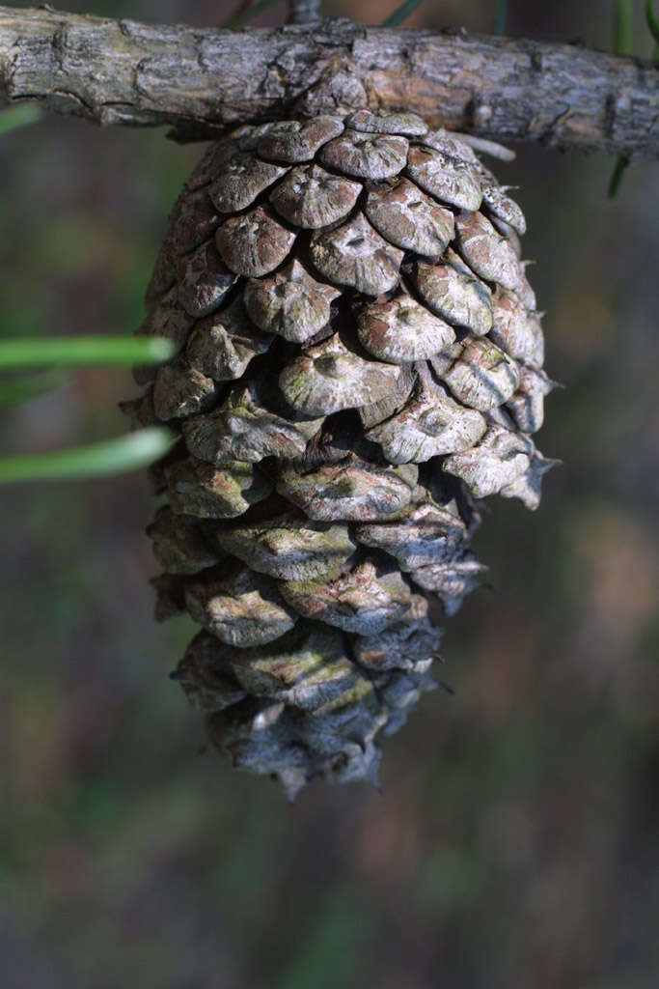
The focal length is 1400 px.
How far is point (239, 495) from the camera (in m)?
0.109
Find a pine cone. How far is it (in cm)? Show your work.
Pixel: (332, 421)
Edge pixels: (292, 792), (367, 115)
Size in pixels = sqrt((367 - 292)**2 + (792 - 115)**2) = 681 px
Real size ~ 5.3 cm
Distance from the camera = focal length * real size / size in pixels = 1400 * 5.3 / 681 = 10.9 cm
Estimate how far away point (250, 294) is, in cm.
10.6
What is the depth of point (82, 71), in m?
0.113
